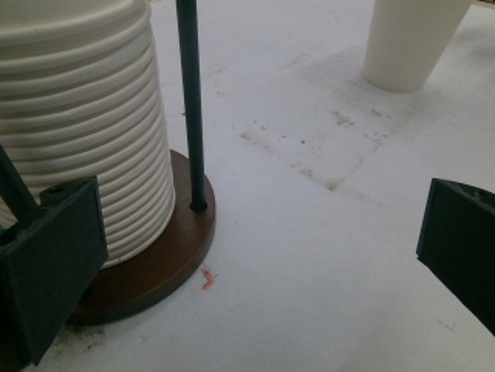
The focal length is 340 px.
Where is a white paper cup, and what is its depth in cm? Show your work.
Location: (413, 24)
Opposite edges: (370, 34), (445, 48)
Apparent span = √((445 − 370)² + (48 − 34)²) = 76 px
Actual span ≈ 5.7 cm
Distance from the camera = focal length × actual span / apparent span = 340 × 5.7 / 76 = 25.5 cm
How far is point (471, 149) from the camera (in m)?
0.229
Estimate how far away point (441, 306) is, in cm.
14.6
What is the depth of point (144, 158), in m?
0.126
